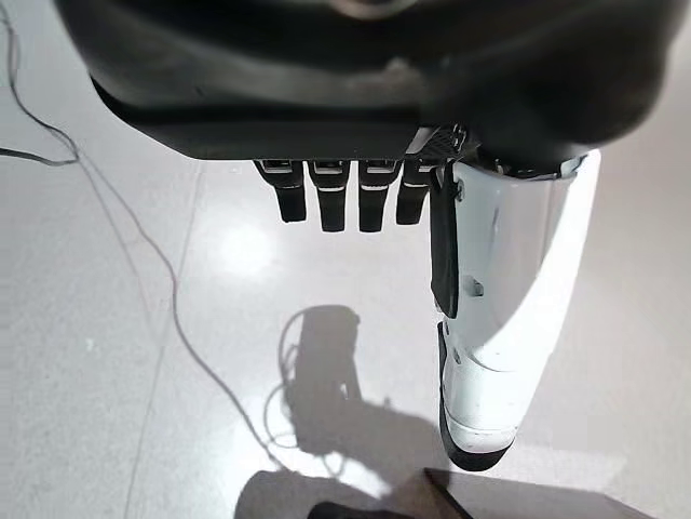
Question: depth of the surface at (238, 474)
[cm] Return JSON.
Answer: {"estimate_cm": 46.2}

Question: Is the surface at (17, 170) further back in the scene than the surface at (387, 418)? Return JSON.
Answer: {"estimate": true}

Question: Tell me how far into the scene the surface at (624, 170) sits, measured from the camera. [cm] Return JSON.
Answer: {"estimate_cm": 64.7}

Question: Depth reading at the surface at (321, 446) in cm? Return JSON.
Answer: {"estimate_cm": 47.9}

Question: what depth is the surface at (317, 468) at
[cm] Return JSON.
Answer: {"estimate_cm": 47.0}

Question: Could you tell me how far apart the surface at (17, 170) and the surface at (383, 480) really are in cm? Return JSON.
Answer: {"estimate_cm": 77.2}

